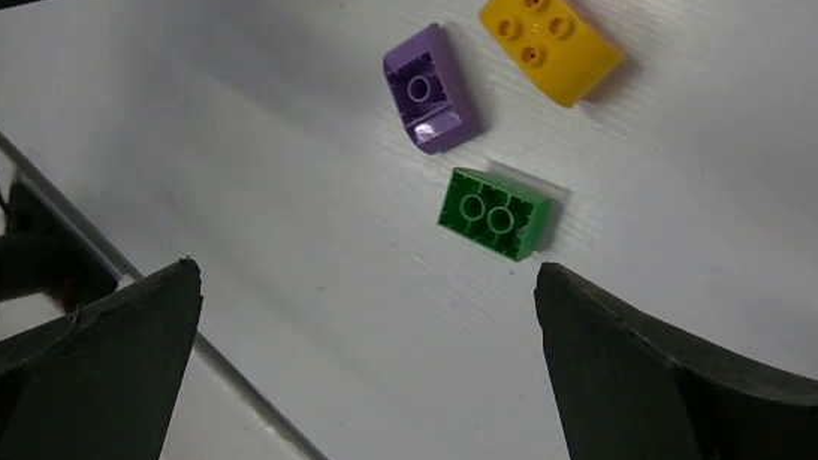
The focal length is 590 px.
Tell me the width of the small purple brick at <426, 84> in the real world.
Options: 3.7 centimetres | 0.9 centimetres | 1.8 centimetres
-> 3.7 centimetres
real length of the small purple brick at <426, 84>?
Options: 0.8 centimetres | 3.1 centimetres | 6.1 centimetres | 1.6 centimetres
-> 6.1 centimetres
